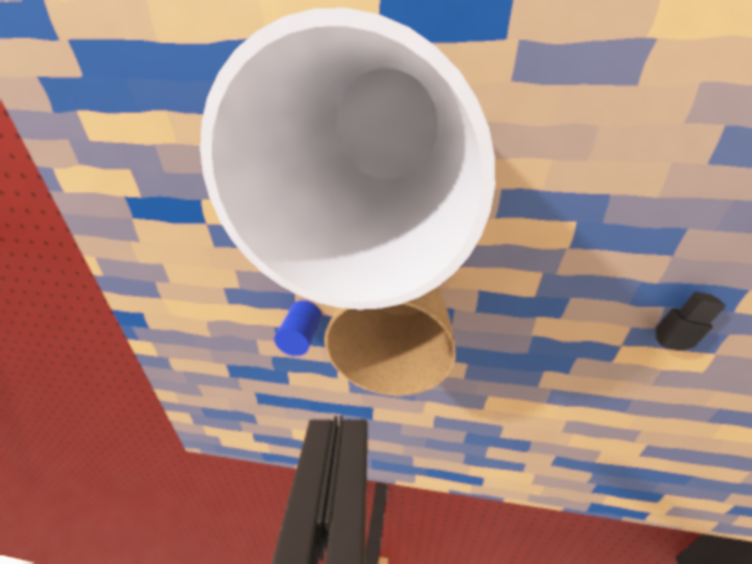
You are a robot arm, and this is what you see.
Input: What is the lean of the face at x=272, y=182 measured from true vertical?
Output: 7 deg.
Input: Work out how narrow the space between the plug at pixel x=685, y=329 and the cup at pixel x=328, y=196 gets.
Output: 16 cm.
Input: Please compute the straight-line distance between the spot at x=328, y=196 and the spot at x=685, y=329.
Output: 21 cm.
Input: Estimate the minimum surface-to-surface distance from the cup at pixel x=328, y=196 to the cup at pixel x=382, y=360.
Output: 3 cm.
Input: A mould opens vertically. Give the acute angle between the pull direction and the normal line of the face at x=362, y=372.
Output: 85 deg.
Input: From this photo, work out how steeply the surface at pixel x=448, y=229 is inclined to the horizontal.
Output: 82 deg.
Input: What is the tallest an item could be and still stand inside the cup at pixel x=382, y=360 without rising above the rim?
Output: 6 cm.
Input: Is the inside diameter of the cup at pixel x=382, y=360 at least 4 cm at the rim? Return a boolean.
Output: True
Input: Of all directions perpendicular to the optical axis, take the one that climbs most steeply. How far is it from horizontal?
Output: 35 deg.
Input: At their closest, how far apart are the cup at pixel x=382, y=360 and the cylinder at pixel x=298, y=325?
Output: 3 cm.
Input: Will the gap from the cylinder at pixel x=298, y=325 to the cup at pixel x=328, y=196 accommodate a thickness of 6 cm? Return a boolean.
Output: True
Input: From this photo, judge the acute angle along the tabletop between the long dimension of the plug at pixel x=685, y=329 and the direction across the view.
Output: 82 deg.
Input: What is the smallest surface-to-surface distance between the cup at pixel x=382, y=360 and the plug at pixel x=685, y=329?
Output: 13 cm.
